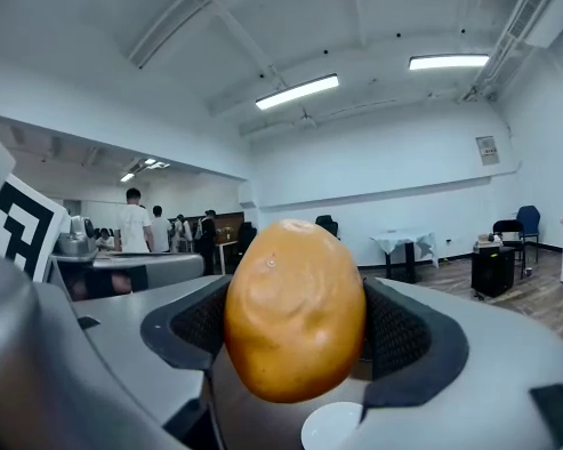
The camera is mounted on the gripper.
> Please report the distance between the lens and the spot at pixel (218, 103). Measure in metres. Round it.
The distance from the camera to the spot at pixel (218, 103) is 3.0 m.
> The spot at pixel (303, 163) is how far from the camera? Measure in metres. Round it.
The camera's distance to the spot at pixel (303, 163) comes out to 3.8 m.
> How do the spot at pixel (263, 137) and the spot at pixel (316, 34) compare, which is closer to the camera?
Of the spot at pixel (263, 137) and the spot at pixel (316, 34), the lower depth value goes to the spot at pixel (316, 34).
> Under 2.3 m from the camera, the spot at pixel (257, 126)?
No
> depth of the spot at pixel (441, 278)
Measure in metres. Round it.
The camera's distance to the spot at pixel (441, 278) comes out to 2.2 m.
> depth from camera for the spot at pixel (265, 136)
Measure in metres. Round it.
From where the picture was taken, the spot at pixel (265, 136) is about 4.1 m away.
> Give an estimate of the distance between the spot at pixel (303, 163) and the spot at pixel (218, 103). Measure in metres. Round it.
distance from the spot at pixel (303, 163) to the spot at pixel (218, 103) is roughly 2.3 m
